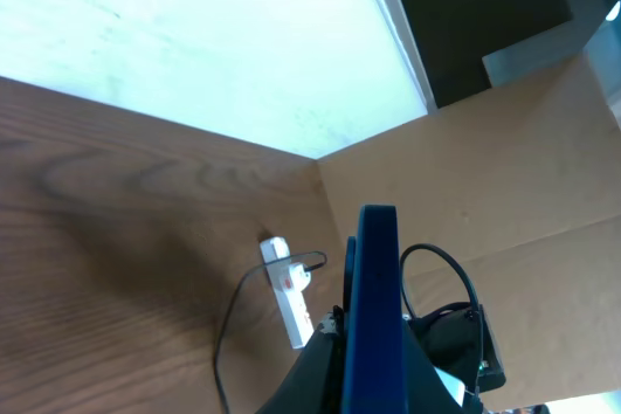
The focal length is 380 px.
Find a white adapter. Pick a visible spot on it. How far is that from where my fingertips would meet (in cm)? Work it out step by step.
Where the fingertips would meet: pixel (364, 338), depth ~ 9.5 cm
White adapter: pixel (288, 274), depth ~ 66.7 cm
Forward = object depth - fingertip depth = 66.7 - 9.5 = 57.2 cm
Right of the fingertips ~ -13.9 cm
Down from the fingertips ~ 9.0 cm
Straight-line distance = sqrt(forward**2 + right**2 + down**2) = sqrt(57.2**2 + (-13.9)**2 + 9.0**2) = 59.5 cm
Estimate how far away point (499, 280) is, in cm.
99.2
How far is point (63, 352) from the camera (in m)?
0.34
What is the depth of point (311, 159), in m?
1.11
